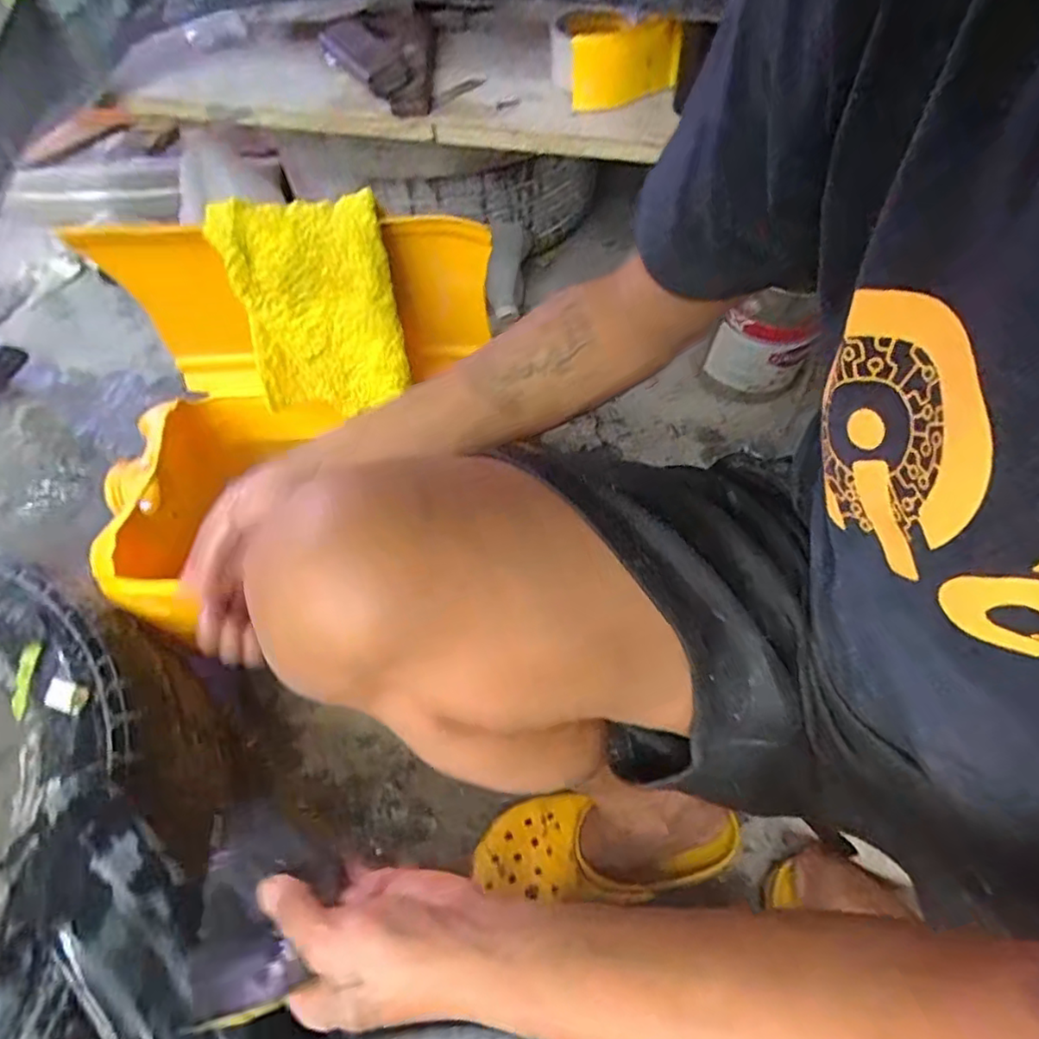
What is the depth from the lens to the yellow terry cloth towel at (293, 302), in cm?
54.1
